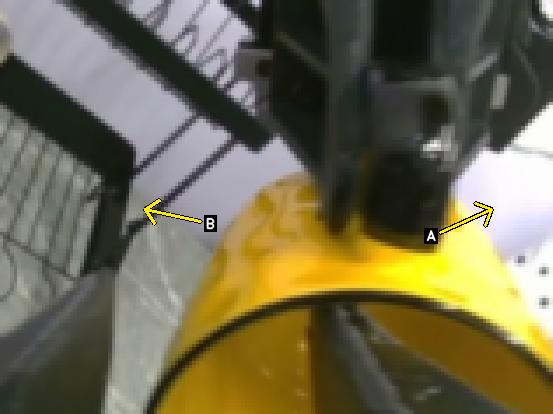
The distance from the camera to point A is 81 centimetres.
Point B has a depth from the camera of 76 centimetres.
